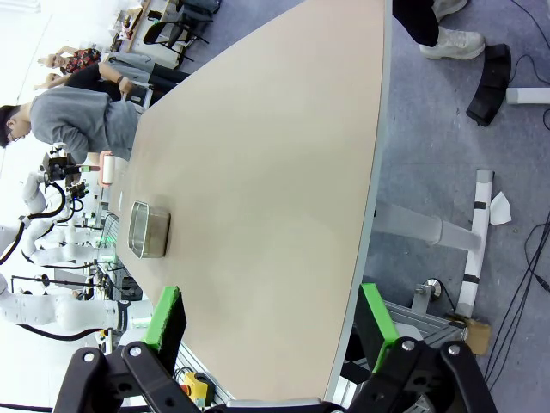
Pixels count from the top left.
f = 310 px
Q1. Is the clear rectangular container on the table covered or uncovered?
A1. The container is uncovered.

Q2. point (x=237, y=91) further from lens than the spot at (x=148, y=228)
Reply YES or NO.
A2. NO

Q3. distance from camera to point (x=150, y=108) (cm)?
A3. 106.1 cm

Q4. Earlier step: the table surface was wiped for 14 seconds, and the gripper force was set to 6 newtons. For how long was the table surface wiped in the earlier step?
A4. 14 seconds

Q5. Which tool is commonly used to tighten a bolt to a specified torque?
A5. A torque wrench

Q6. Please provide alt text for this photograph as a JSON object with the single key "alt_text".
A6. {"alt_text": "Sideways view from a gripper with green-tipped fingers, showing a beige tabletop with a clear rectangular container, and people and white robot arms nearby."}

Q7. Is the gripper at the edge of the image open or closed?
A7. Open

